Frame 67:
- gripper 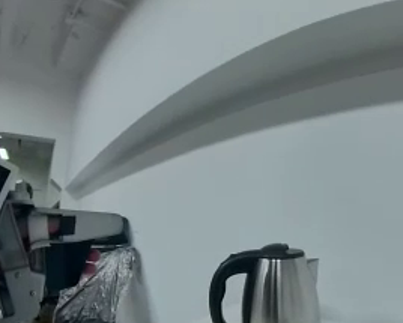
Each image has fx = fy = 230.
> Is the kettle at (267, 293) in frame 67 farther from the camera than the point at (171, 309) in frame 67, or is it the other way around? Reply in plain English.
It's the point at (171, 309) in frame 67.
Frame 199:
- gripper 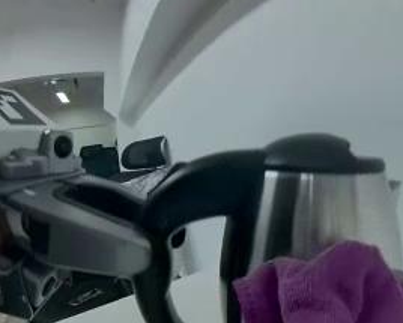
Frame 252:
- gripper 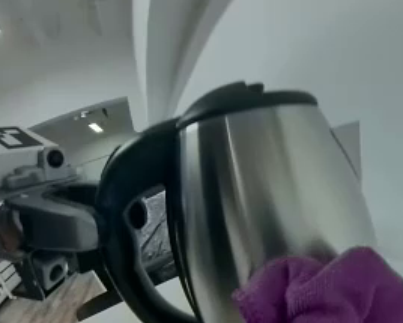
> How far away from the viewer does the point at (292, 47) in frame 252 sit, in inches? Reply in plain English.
13.2 inches from the camera.
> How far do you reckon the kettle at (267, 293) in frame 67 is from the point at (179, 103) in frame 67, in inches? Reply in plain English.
My estimate is 25.7 inches.
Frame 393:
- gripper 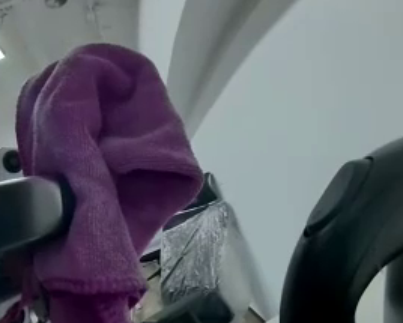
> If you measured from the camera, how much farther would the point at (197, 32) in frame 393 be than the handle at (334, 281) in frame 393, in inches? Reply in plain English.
By about 23.6 inches.
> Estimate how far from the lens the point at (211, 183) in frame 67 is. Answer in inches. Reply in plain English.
30.8 inches or so.
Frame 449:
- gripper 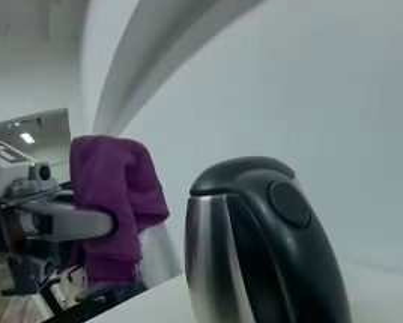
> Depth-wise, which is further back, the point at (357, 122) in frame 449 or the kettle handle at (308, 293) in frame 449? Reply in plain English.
the point at (357, 122) in frame 449
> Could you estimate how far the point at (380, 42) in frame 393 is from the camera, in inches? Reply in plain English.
Depth: 9.3 inches.
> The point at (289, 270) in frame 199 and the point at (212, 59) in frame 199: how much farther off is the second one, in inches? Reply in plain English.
Estimated 23.4 inches.
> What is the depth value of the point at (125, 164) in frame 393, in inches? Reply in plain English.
Depth: 4.4 inches.
